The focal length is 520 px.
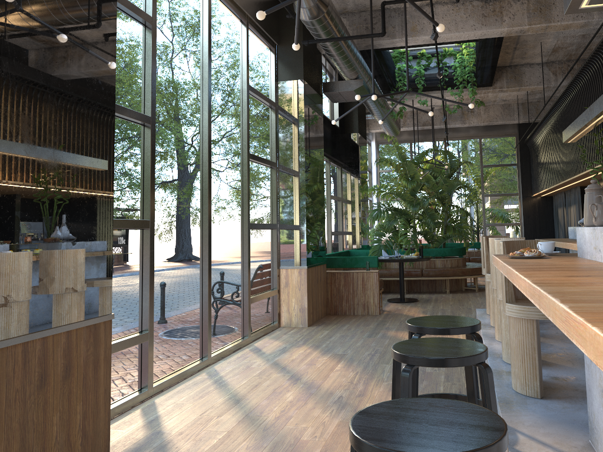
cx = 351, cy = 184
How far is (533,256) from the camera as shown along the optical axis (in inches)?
102

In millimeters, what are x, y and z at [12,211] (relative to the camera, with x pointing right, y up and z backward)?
(-1517, -123, -2342)

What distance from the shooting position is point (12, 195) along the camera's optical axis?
7.69 ft

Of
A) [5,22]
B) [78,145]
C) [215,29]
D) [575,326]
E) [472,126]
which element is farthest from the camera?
[472,126]

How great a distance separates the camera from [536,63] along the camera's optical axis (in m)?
10.3

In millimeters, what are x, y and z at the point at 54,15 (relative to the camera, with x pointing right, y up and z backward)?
(-1501, 852, -2640)

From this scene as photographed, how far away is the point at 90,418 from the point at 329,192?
728 centimetres

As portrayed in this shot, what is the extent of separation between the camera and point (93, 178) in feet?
9.44

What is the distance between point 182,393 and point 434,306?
16.3ft

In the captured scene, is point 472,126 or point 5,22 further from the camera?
point 472,126

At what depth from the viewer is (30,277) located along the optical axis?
242 cm

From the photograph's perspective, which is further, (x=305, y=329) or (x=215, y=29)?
(x=305, y=329)

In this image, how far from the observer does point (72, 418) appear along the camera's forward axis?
2643mm

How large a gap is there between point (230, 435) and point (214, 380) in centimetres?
129

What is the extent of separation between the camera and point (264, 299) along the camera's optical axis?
21.3 feet

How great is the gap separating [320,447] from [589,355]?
2.51 meters

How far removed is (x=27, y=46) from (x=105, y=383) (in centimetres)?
182

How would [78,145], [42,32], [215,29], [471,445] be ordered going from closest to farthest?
[471,445] < [42,32] < [78,145] < [215,29]

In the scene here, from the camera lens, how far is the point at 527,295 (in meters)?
1.56

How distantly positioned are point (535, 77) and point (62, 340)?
9.70 metres

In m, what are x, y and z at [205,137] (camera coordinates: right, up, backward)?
(-1.41, 0.45, -5.07)

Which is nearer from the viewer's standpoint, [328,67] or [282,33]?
[282,33]

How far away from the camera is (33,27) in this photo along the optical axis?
8.22 feet
